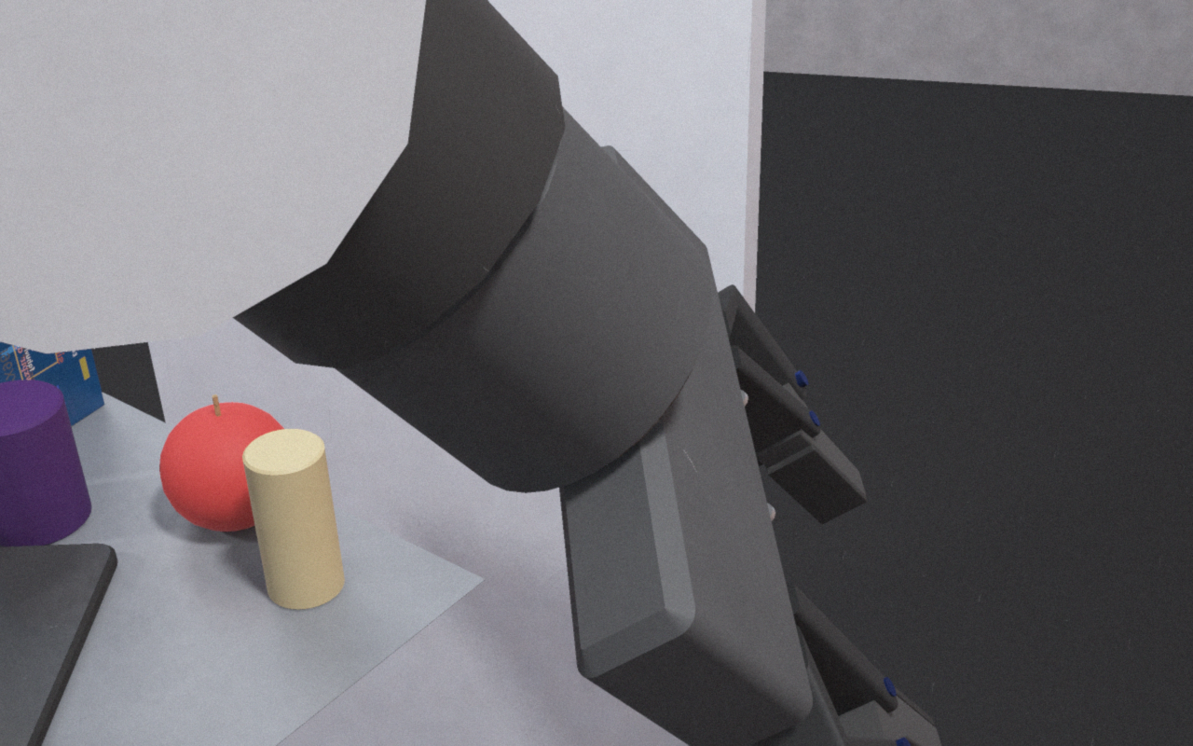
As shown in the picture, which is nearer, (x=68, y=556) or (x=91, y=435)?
(x=68, y=556)

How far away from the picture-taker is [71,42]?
16.9 centimetres

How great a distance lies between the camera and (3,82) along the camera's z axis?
0.170m

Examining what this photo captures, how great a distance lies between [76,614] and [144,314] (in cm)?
44.3

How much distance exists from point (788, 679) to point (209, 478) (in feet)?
1.359

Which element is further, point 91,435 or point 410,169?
point 91,435

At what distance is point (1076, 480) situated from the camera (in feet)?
6.978

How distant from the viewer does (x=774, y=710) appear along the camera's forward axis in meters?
0.256

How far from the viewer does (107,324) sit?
0.619 feet

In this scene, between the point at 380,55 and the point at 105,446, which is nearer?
the point at 380,55

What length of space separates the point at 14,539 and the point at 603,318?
484 mm

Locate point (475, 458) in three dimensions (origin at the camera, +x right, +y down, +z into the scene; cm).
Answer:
(-2.3, 1.6, 26.3)

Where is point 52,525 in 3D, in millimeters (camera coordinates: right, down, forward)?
(-250, 70, 640)

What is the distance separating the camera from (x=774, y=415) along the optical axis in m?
0.356

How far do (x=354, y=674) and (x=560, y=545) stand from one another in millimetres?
548

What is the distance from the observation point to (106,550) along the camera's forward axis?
0.626 meters

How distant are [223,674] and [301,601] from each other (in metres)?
0.047

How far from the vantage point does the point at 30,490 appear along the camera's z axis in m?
0.626

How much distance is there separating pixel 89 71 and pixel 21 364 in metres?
0.566

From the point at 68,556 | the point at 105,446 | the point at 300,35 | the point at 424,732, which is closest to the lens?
the point at 300,35

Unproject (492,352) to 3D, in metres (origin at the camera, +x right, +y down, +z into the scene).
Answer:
(-0.018, -0.003, 0.237)

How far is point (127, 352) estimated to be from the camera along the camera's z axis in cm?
254.7

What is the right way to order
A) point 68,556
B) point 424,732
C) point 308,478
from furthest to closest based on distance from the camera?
point 424,732, point 68,556, point 308,478
